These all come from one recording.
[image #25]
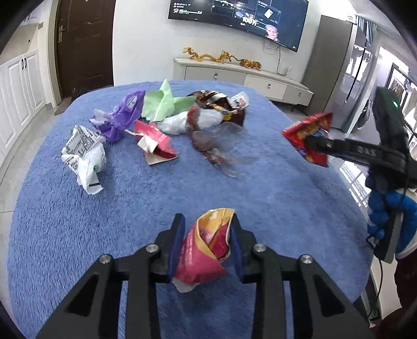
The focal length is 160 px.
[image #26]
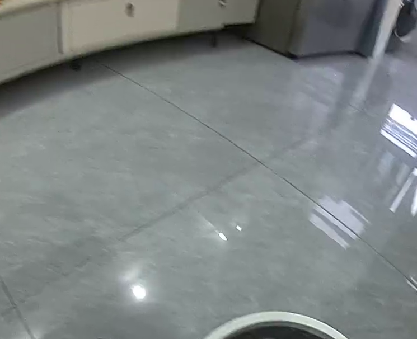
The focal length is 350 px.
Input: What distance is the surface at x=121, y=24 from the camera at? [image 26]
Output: It's roughly 141.6 cm from the lens.
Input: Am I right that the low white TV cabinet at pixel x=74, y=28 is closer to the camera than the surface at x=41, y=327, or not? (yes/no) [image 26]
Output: no
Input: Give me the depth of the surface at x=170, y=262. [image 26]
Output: Roughly 73.7 cm.
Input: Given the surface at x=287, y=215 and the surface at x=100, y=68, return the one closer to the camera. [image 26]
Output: Looks like the surface at x=287, y=215.
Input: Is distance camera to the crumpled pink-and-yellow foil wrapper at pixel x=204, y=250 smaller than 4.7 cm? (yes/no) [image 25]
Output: no
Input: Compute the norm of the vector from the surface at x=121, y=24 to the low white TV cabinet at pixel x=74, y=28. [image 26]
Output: Just about 22.7 cm.
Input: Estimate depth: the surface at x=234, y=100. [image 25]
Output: I'd say 30.6 cm.
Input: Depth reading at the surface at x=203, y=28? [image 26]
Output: Looks like 176.2 cm.
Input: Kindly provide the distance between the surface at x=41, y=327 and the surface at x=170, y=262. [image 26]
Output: Estimated: 31.7 cm.
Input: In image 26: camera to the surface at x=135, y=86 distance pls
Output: Roughly 140.1 cm from the viewpoint.
